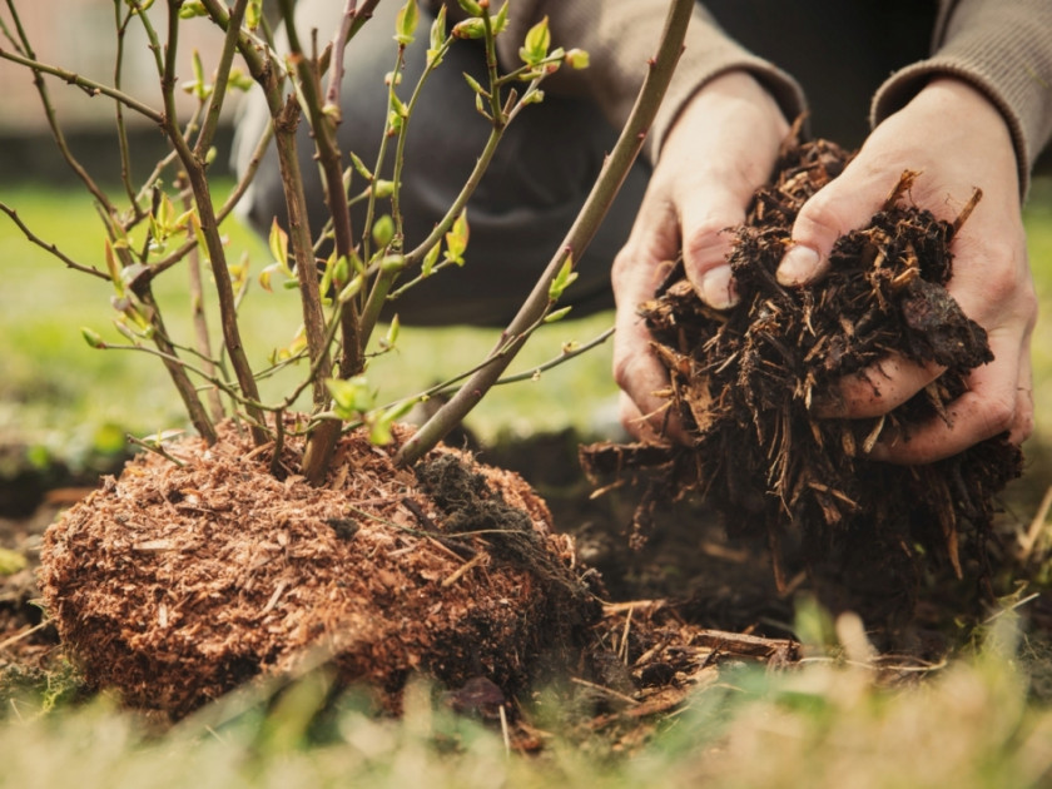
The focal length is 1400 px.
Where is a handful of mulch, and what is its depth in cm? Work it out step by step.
Location: (804, 366)
Opposite edges: (782, 152), (891, 591)
Apparent size = √((891 - 782)² + (591 - 152)²) = 452 px
Actual size ≈ 19.8 cm
Distance = focal length × actual size / apparent size = 1400 × 19.8 / 452 = 61.3 cm
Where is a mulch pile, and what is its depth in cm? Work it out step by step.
Location: (307, 572)
Opposite edges: (40, 576), (577, 572)
Apparent size = √((577 - 40)² + (576 - 572)²) = 537 px
Actual size ≈ 21.6 cm
Distance = focal length × actual size / apparent size = 1400 × 21.6 / 537 = 56.3 cm
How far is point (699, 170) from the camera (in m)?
0.658
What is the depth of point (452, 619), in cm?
55.0
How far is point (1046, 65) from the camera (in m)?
0.702
